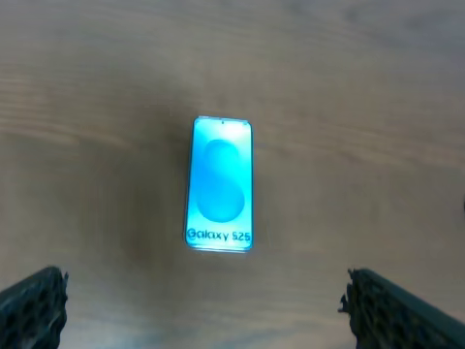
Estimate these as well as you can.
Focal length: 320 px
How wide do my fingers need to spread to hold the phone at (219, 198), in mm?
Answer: About 68mm
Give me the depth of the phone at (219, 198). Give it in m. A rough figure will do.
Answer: About 0.33m
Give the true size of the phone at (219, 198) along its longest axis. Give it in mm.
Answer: About 148mm
